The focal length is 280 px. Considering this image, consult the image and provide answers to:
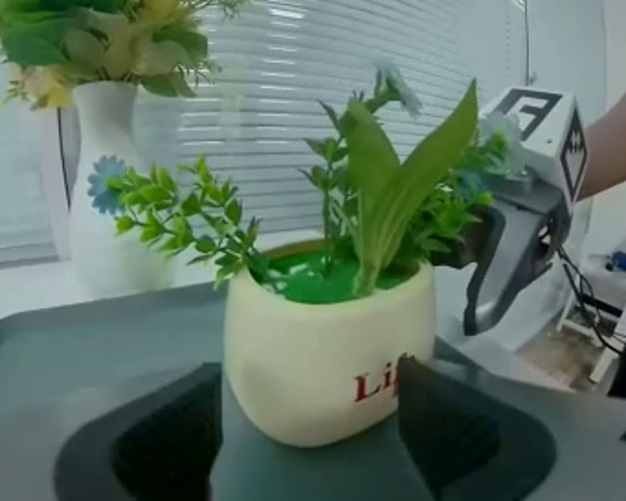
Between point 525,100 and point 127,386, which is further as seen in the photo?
point 525,100

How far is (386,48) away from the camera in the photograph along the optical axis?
424 millimetres

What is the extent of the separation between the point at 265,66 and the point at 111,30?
0.269 m

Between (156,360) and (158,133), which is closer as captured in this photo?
(156,360)

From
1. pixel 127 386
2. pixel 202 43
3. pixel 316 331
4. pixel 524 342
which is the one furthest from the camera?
pixel 524 342

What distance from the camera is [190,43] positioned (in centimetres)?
18.2

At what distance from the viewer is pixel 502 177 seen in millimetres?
166

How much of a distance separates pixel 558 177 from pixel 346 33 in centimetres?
42.3

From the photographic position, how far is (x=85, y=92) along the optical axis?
16.5cm

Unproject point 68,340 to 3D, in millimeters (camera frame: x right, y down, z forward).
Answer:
(-180, 69, 161)

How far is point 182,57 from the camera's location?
0.590 ft

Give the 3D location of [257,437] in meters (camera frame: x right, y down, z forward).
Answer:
(-0.026, 0.090, 0.117)

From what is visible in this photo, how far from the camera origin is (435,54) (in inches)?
18.24

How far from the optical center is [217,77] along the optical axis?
349mm

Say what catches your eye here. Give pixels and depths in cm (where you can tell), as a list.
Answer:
- vase [94,175]: 18.7 cm
- pot [324,360]

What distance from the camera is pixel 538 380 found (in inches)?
5.99

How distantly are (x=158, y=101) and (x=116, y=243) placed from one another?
0.250m
